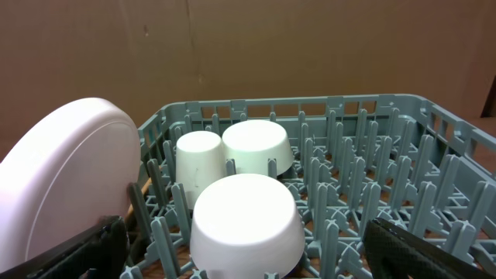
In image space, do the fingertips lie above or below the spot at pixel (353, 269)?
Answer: The fingertips appear above the spot at pixel (353, 269) in the photo.
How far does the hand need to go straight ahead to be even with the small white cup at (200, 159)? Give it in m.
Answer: Roughly 0.190 m ahead of the tips.
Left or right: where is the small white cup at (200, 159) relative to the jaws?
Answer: The small white cup at (200, 159)? left.
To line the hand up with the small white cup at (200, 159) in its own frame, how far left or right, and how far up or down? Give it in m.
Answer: The alignment correction needed for the small white cup at (200, 159) in the gripper frame is 0.055 m to the left and 0.076 m down.
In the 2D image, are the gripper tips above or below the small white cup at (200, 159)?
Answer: The gripper tips appear below the small white cup at (200, 159) in the 2D image.
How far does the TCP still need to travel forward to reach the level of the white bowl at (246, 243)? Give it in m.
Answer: Approx. 0.076 m.
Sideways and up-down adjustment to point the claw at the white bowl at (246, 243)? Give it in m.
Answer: You'd go 0.000 m to the right and 0.088 m down.
